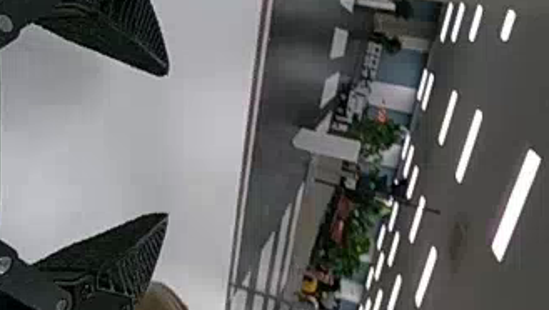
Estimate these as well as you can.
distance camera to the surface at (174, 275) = 48 cm.
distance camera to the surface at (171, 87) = 36 cm.
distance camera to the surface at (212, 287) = 66 cm.
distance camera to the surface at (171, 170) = 40 cm.
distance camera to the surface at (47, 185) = 24 cm.
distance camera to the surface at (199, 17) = 38 cm.
